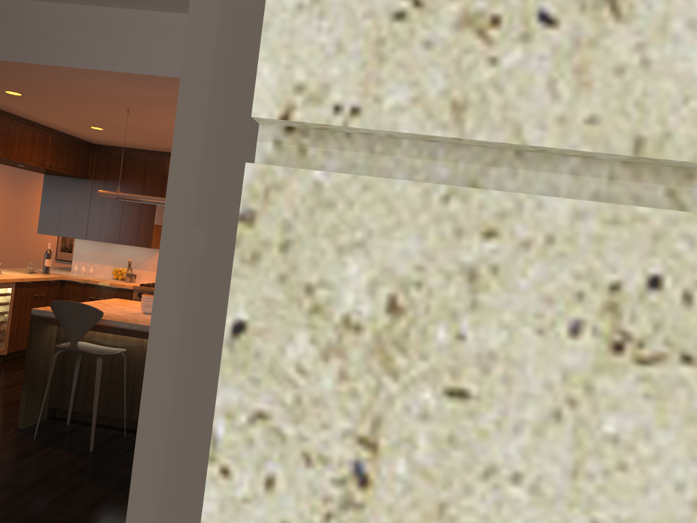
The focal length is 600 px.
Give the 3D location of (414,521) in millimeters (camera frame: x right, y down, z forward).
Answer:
(26, 105, 243)

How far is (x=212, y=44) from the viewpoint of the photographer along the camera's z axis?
0.33 meters

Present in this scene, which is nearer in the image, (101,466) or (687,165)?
(687,165)

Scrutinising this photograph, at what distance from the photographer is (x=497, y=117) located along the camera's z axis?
0.24m

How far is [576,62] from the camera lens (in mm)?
236

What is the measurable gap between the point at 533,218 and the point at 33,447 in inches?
188

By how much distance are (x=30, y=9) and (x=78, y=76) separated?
48 centimetres

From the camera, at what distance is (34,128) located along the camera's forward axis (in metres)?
6.44

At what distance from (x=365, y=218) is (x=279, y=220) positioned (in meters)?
0.04

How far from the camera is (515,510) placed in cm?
24

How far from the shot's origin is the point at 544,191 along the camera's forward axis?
25 cm

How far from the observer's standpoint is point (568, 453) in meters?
0.24

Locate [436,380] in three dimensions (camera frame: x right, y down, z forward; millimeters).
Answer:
(35, 48, 242)

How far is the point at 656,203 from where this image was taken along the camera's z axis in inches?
9.6

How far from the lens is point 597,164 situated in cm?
25

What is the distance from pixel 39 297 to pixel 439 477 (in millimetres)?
7541

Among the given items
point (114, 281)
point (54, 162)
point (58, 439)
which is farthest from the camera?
point (114, 281)

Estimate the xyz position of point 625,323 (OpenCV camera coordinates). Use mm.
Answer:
(107, 24, 234)

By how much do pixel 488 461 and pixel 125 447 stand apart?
4721 mm

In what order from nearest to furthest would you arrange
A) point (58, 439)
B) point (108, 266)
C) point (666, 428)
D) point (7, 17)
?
point (666, 428) < point (7, 17) < point (58, 439) < point (108, 266)

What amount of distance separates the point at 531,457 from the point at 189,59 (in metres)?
0.27

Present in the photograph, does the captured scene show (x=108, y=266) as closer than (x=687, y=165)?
No

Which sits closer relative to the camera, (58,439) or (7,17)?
(7,17)
